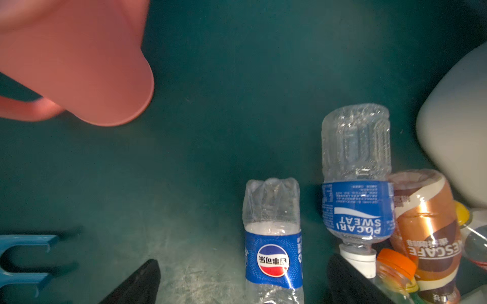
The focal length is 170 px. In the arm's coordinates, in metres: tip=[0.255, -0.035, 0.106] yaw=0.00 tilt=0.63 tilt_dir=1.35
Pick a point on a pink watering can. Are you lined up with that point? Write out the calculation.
Pink watering can: at (71, 53)
Going straight down, the gripper lands at: (224, 225)
Error right in the image ≈ -0.102 m
Error up in the image ≈ 0.116 m
Image right, in the arm's axes = (cos(yaw), sin(yaw)) = (cos(0.00), sin(0.00)) = (1.000, 0.000)
Image up, in the arm's axes = (-sin(yaw), cos(yaw)) = (0.000, 1.000)
Move = error right × image right + error up × image up = -0.102 × (1.000, 0.000) + 0.116 × (0.000, 1.000) = (-0.102, 0.116) m
Target = tip + move = (0.255, -0.035) + (-0.102, 0.116) = (0.153, 0.081) m
Length of the move = √((-0.102)² + 0.116²) = 0.154 m
Lined up (within 0.02 m)? 0.154 ≥ 0.02, so no
